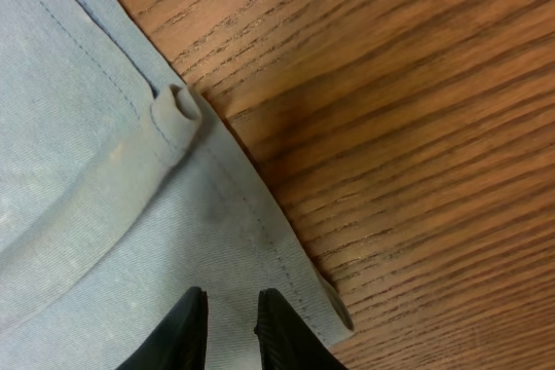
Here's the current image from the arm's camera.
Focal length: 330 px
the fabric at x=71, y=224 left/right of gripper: Left.
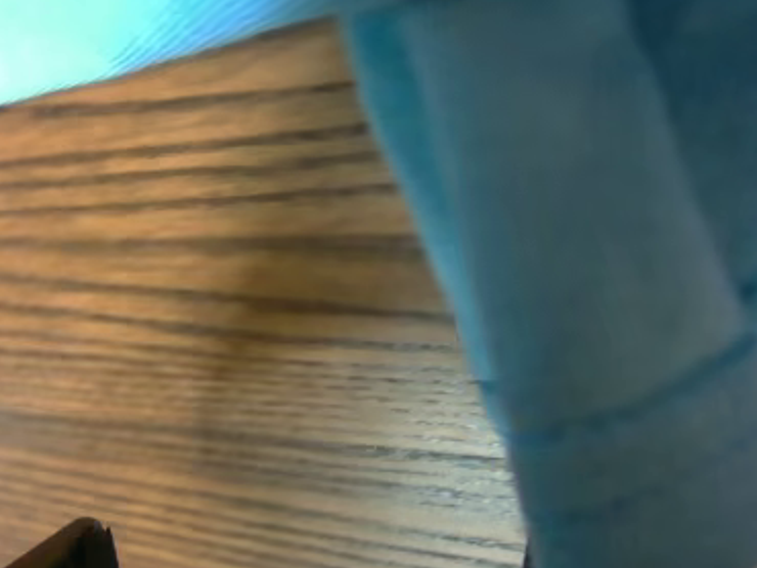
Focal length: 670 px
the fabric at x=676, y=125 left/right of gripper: Right.
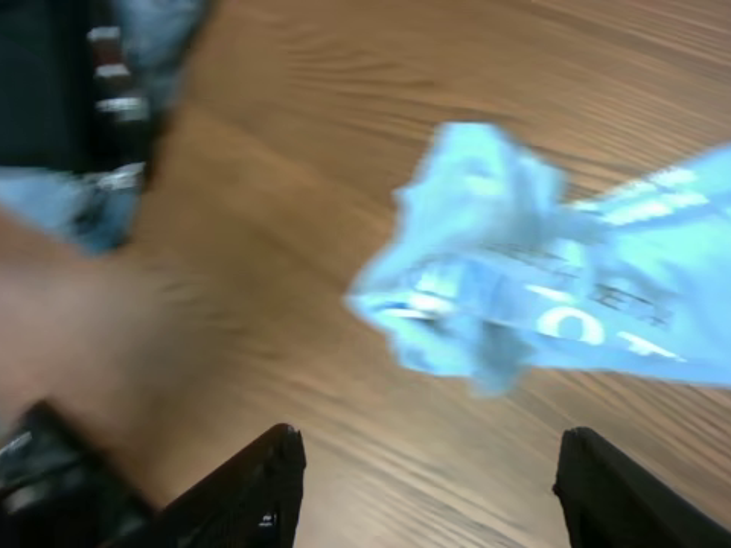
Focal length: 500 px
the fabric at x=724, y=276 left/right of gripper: Right.
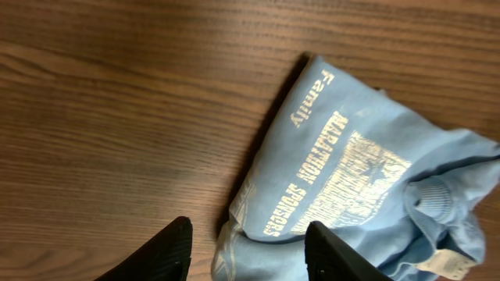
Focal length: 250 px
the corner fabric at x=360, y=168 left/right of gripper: Right.
